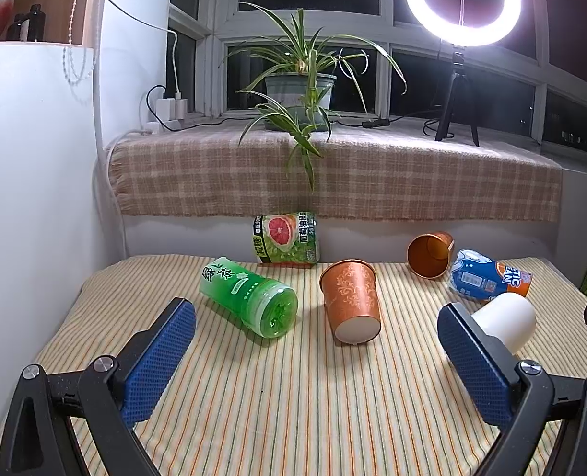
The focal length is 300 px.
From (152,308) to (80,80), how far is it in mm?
390

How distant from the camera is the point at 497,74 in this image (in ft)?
3.195

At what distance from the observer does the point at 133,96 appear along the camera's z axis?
0.512 m

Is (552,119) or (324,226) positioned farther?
(552,119)

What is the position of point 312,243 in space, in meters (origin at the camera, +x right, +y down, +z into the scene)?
(0.027, 0.008, 0.429)

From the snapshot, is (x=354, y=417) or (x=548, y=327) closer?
(x=354, y=417)

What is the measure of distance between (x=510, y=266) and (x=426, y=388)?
13.65 inches

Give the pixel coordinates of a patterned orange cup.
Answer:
[351, 300]

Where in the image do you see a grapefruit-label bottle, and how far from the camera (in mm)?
(287,238), 432 mm

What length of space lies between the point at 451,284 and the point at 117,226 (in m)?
0.596

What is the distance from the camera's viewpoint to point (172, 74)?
2.308ft

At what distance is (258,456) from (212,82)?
115.8cm

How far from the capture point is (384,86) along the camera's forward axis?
3.360 ft

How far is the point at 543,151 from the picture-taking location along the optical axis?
3.507 ft

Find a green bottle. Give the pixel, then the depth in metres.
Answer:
[248,295], 0.308 metres

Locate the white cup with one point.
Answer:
(507, 317)

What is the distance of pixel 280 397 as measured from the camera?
9.93 inches

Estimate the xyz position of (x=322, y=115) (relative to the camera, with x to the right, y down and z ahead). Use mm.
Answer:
(39, -170, 383)

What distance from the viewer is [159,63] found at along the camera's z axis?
1.958ft

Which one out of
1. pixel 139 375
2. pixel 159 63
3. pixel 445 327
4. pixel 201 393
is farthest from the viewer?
pixel 159 63

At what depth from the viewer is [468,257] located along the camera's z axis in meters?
0.362
